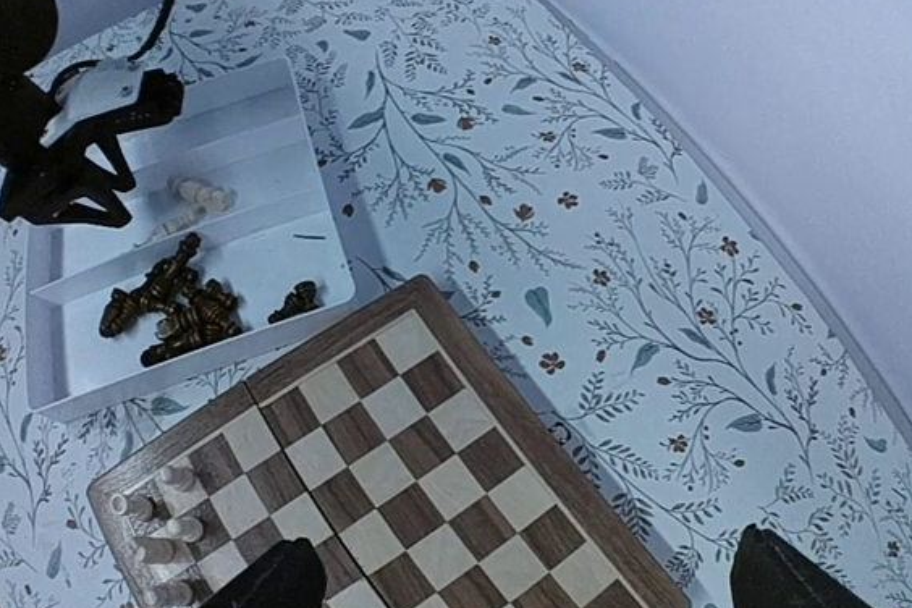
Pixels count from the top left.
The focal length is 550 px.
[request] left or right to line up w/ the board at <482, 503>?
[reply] Left
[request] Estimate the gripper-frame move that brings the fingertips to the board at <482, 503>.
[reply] Left 2.1 cm, down 16.1 cm, forward 16.5 cm
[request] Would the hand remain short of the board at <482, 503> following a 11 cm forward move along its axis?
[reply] Yes
